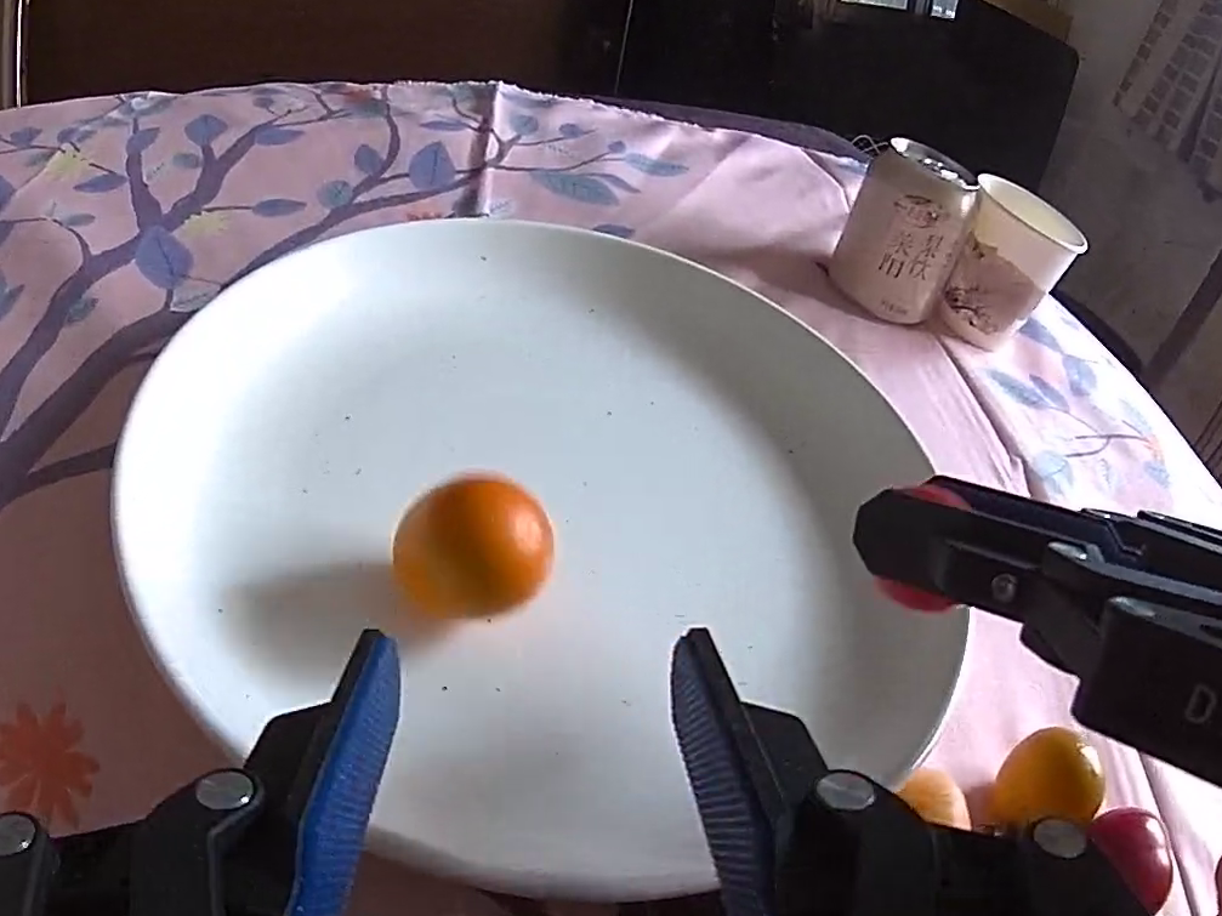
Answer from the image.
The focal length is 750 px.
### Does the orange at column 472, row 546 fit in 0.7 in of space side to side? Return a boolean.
false

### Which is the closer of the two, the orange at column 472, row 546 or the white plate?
the orange

